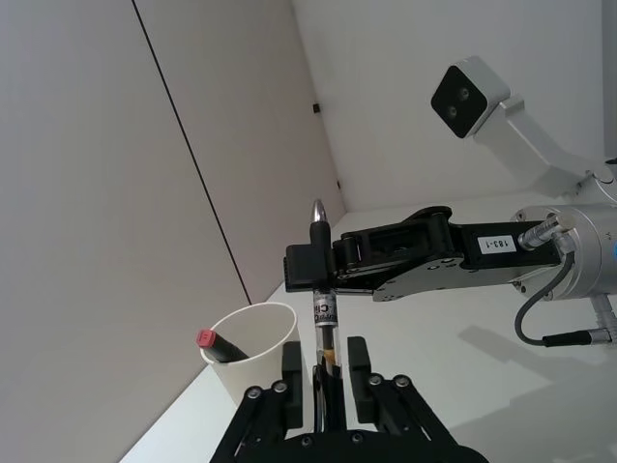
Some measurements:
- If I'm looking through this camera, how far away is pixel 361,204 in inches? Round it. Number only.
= 36
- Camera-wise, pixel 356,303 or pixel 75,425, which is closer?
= pixel 75,425
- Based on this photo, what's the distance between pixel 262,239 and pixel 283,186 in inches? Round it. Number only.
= 5
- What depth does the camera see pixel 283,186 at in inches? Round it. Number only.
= 28
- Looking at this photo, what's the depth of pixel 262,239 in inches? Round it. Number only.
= 26
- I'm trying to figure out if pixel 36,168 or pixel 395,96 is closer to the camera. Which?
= pixel 36,168
